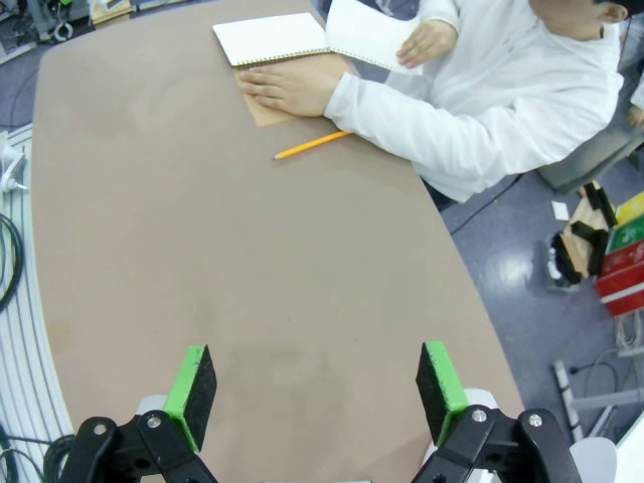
What's the z-distance of the sheet located at (366, 29) from the camera? Give it in inches.
Answer:
I'd say 24.3 inches.
How much distance separates the camera from point (294, 96)? Give it in inches.
Answer:
It's 20.9 inches away.
Checking: how far is the notebook located at (271, 37) from my camera right now? Give it in inches.
Answer:
Estimated at 24.0 inches.
The yellow pencil located at (311, 145) closer than 30 inches to the lens? (yes/no)
Answer:
yes
does the camera sit more than 8.5 inches from point (309, 301)
(yes/no)
Answer:
yes
How much depth separates point (23, 360) from point (525, 206)? Give it in inches.
Answer:
About 53.5 inches.
Compute the depth of point (511, 330) in camera coordinates. Give it in inches.
Answer:
It's about 60.8 inches away.
